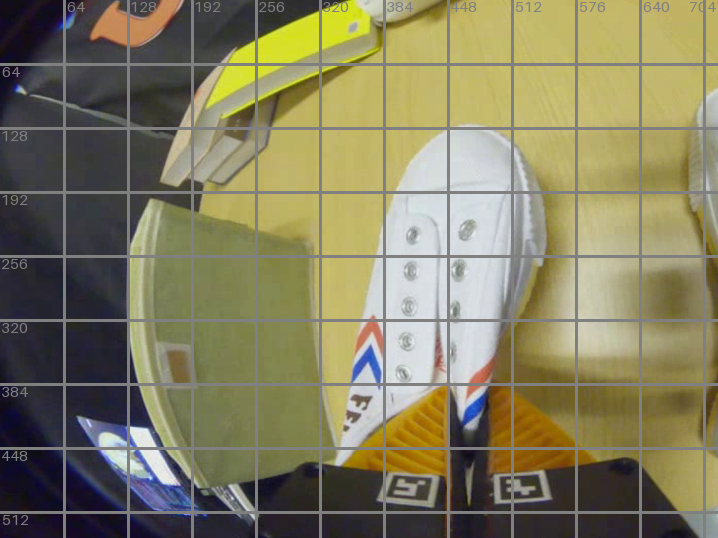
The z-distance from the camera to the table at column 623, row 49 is 12 centimetres.
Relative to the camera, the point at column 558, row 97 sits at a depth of 16 centimetres.
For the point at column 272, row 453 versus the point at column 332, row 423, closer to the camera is the point at column 272, row 453.
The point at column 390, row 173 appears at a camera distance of 26 centimetres.
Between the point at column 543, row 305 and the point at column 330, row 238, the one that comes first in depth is the point at column 543, row 305.
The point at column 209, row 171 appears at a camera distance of 48 centimetres.
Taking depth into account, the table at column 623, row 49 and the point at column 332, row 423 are 43 centimetres apart.
